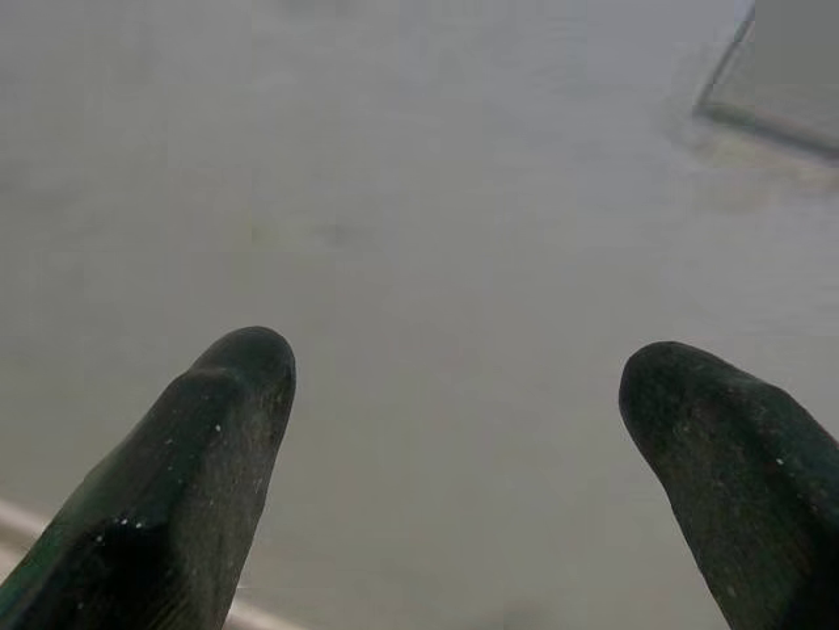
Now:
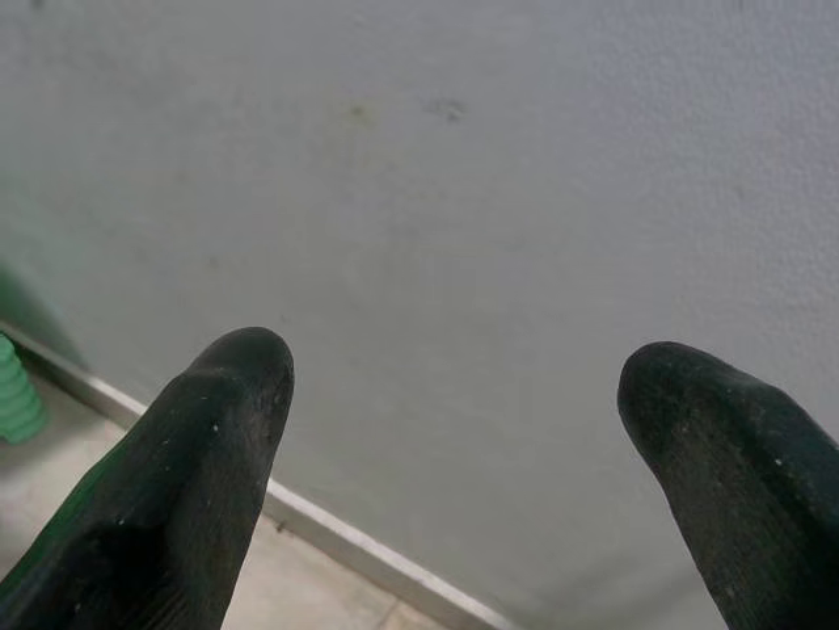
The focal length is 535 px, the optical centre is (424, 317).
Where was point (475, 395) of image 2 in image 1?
[369, 476]
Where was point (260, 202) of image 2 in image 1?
[162, 325]
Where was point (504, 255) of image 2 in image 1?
[379, 358]
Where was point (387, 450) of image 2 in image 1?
[295, 537]
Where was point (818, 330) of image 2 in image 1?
[611, 397]
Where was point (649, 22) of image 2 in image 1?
[460, 194]
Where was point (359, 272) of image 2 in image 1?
hidden
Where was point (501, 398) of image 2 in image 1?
[391, 476]
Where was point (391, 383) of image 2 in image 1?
[294, 474]
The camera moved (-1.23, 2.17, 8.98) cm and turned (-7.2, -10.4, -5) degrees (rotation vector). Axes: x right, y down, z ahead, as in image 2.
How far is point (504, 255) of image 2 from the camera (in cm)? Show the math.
Same point in image 1: (379, 358)
Lens distortion: small
With the camera's turn undone = (379, 358) rotated by (7.2, 10.4, 5) degrees = (476, 291)
Parallax in y = 291 − 255 = 36 px
Pixels from centre = 291 − 317 = -26 px
Depth = (focal length × move down − pixels from centre × move ahead) / parallax = (535 × 2.17 − (-26) × 8.98) / 36 = (1160.95 − (-233.48)) / 36 = 1394.43 / 36 = 38.7 cm
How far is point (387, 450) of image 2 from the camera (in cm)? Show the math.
Same point in image 1: (295, 537)
Lens distortion: small
With the camera's turn undone = (295, 537) rotated by (7.2, 10.4, 5) degrees = (383, 450)
Parallax in x = 383 − 387 = -4 px, too small to triangulate
Estimated depth ≈ 59.2 cm
